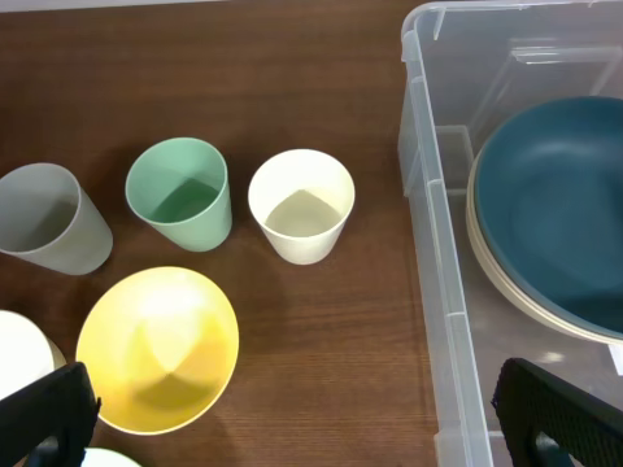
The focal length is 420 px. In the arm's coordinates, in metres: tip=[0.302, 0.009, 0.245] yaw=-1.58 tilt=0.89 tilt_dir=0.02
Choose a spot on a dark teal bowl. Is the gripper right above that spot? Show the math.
Dark teal bowl: at (593, 183)
Spot straight below the gripper: (312, 416)
Error right in the picture ≈ 0.243 m
Error up in the picture ≈ 0.181 m
Picture right, in the arm's axes = (cos(yaw), sin(yaw)) = (cos(-1.58), sin(-1.58)) = (-0.009, -1.000)
Picture up, in the arm's axes = (-sin(yaw), cos(yaw)) = (1.000, -0.009)
Move = error right · picture right + error up · picture up = 0.243 · (-0.009, -1.000) + 0.181 · (1.000, -0.009) = (0.179, -0.245) m
Goal = tip + move = (0.302, 0.009) + (0.179, -0.245) = (0.481, -0.236) m
Distance to move = √(0.179² + (-0.245)²) = 0.303 m
Lined up (within 0.02 m)? 0.303 ≥ 0.02, so no
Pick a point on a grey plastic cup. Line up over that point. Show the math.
Grey plastic cup: at (43, 226)
Spot straight below the gripper: (312, 416)
Error right in the picture ≈ -0.229 m
Error up in the picture ≈ 0.148 m
Picture right, in the arm's axes = (cos(yaw), sin(yaw)) = (cos(-1.58), sin(-1.58)) = (-0.009, -1.000)
Picture up, in the arm's axes = (-sin(yaw), cos(yaw)) = (1.000, -0.009)
Move = error right · picture right + error up · picture up = -0.229 · (-0.009, -1.000) + 0.148 · (1.000, -0.009) = (0.150, 0.228) m
Goal = tip + move = (0.302, 0.009) + (0.150, 0.228) = (0.452, 0.237) m
Distance to move = √(0.150² + 0.228²) = 0.273 m
Already lined up (within 0.02 m)? 0.273 ≥ 0.02, so no
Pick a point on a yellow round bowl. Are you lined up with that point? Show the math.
Yellow round bowl: at (158, 336)
Spot straight below the gripper: (312, 416)
Error right in the picture ≈ -0.127 m
Error up in the picture ≈ 0.061 m
Picture right, in the arm's axes = (cos(yaw), sin(yaw)) = (cos(-1.58), sin(-1.58)) = (-0.009, -1.000)
Picture up, in the arm's axes = (-sin(yaw), cos(yaw)) = (1.000, -0.009)
Move = error right · picture right + error up · picture up = -0.127 · (-0.009, -1.000) + 0.061 · (1.000, -0.009) = (0.062, 0.126) m
Goal = tip + move = (0.302, 0.009) + (0.062, 0.126) = (0.364, 0.135) m
Distance to move = √(0.062² + 0.126²) = 0.140 m
Lined up (within 0.02 m)? 0.140 ≥ 0.02, so no
